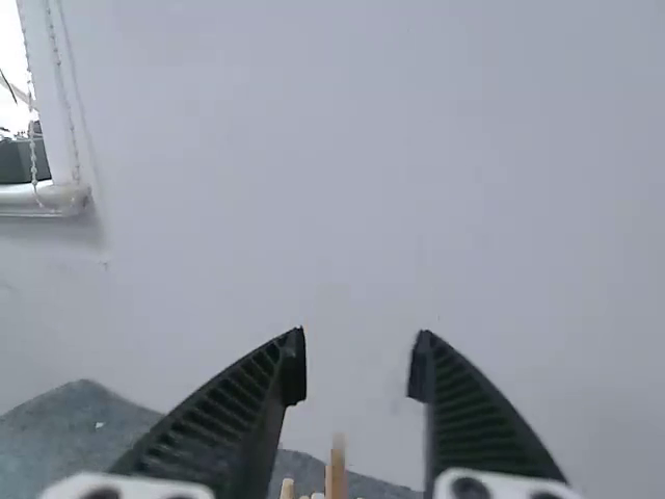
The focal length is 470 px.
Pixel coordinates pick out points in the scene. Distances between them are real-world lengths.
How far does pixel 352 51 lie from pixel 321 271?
189 mm

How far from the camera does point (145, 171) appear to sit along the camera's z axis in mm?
496

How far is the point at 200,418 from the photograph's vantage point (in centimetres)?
9.1

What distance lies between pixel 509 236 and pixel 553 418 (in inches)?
6.13

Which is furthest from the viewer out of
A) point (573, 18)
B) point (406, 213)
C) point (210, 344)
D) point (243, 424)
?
point (210, 344)

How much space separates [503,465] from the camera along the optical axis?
7.9cm

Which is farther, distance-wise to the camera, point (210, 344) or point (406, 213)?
point (210, 344)

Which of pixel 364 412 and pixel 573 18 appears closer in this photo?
pixel 573 18

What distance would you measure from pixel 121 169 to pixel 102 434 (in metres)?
0.34

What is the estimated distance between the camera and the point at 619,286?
32.1 cm

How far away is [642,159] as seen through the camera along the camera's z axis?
11.47 inches

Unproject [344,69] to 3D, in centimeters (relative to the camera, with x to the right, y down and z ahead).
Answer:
(1.2, -13.6, 36.2)

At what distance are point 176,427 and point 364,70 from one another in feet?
1.05

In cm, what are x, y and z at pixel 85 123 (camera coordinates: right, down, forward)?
(-26.2, -13.4, 51.2)

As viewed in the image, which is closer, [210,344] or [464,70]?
[464,70]

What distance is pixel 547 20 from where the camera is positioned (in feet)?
0.95

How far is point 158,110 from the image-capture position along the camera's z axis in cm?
46.0

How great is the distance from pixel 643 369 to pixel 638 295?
57mm

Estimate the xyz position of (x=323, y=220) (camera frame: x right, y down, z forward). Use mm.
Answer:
(-4, -23, 415)

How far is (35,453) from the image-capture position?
1.909 ft

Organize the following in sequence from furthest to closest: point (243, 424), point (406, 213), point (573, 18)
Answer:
point (406, 213), point (573, 18), point (243, 424)

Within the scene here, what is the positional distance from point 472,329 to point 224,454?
0.33 meters

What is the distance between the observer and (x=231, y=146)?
1.440 ft
